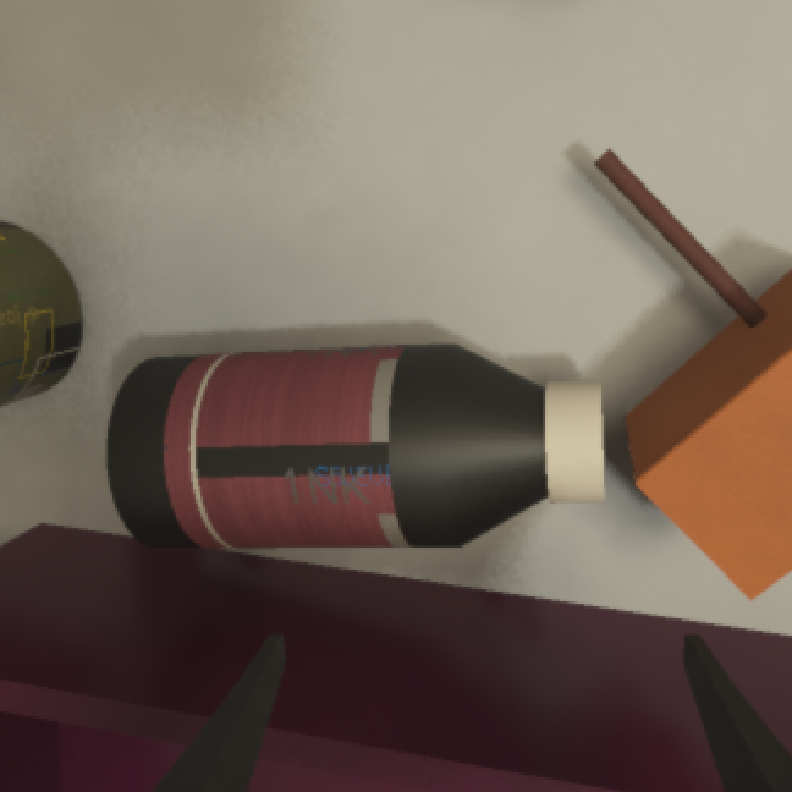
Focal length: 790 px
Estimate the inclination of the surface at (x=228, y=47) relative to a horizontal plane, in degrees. 0
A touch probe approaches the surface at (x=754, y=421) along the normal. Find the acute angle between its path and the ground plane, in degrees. 90
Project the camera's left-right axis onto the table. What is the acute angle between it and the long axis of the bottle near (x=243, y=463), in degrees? 5
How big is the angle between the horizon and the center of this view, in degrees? 71
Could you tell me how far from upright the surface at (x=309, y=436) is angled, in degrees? 68
